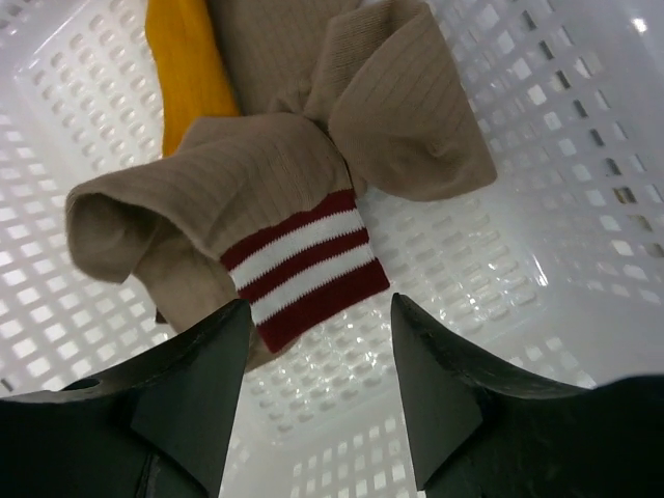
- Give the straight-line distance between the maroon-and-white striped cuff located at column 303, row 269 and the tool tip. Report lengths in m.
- 0.051 metres
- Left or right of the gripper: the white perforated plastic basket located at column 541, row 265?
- Right
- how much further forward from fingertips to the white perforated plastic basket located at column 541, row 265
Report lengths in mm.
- 46 millimetres
